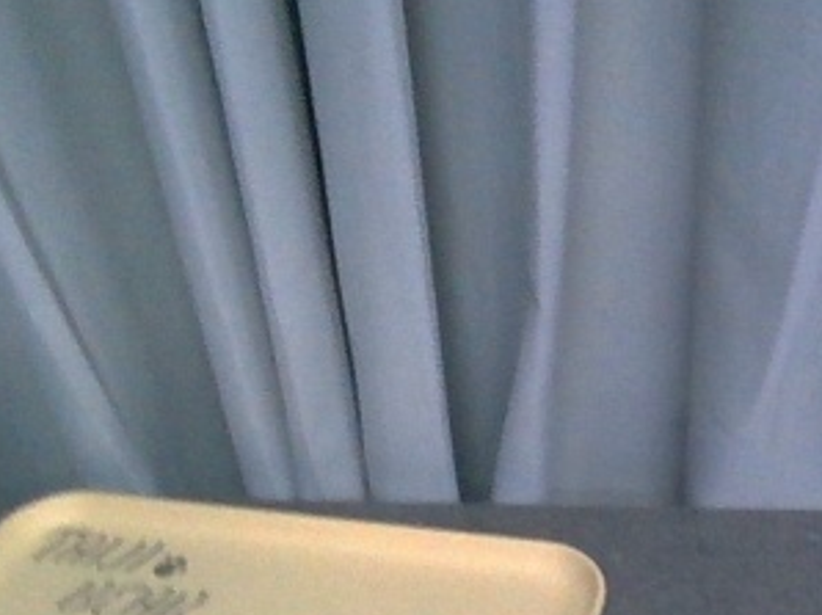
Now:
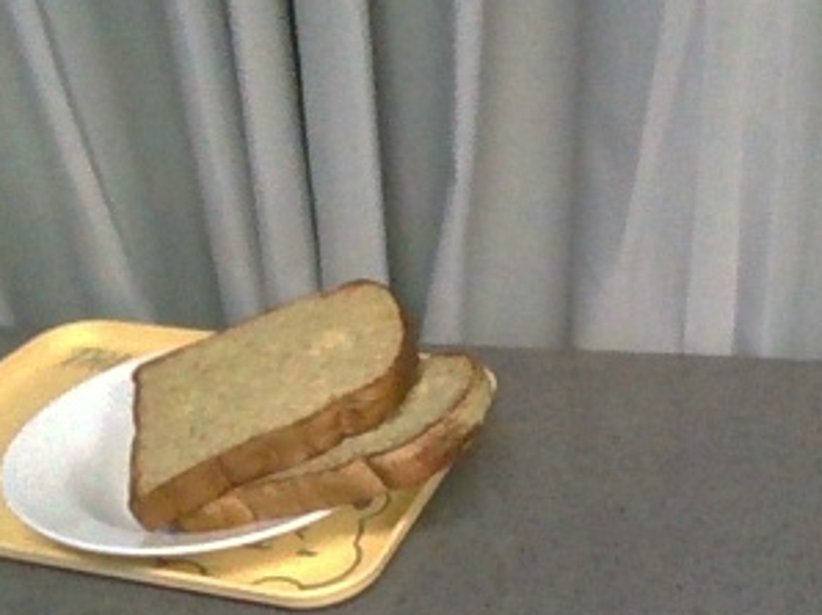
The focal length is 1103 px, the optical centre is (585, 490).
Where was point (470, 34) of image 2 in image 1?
[556, 125]
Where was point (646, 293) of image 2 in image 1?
[792, 440]
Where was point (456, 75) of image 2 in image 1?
[537, 179]
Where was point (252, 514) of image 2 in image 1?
out of view
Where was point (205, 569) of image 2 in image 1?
out of view
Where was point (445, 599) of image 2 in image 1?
out of view
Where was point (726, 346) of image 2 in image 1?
out of view
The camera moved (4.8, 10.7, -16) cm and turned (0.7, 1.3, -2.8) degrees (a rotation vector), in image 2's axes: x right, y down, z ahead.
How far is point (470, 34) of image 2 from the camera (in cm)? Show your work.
Same point in image 1: (556, 125)
Lens distortion: small
Without the rotation = (556, 125) rotated by (-0.7, -1.3, 2.8) degrees = (549, 138)
Parallax in y = 138 - 34 = 104 px
Pixels from centre = 138 - 490 = -352 px
Depth = (focal length * move down - pixels from centre * move ahead) / parallax = (1103 * 10.7 - (-352) * (-16)) / 104 = (11802.1 - 5632) / 104 = 6170.1 / 104 = 59.3 cm
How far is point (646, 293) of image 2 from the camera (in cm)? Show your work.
Same point in image 1: (792, 440)
Lens distortion: small
Without the rotation = (792, 440) rotated by (-0.7, -1.3, 2.8) degrees = (768, 463)
Parallax in y = 463 - 293 = 170 px
Pixels from centre = 463 - 490 = -27 px
Depth = (focal length * move down - pixels from centre * move ahead) / parallax = (1103 * 10.7 - (-27) * (-16)) / 170 = (11802.1 - 432) / 170 = 11370.1 / 170 = 66.9 cm
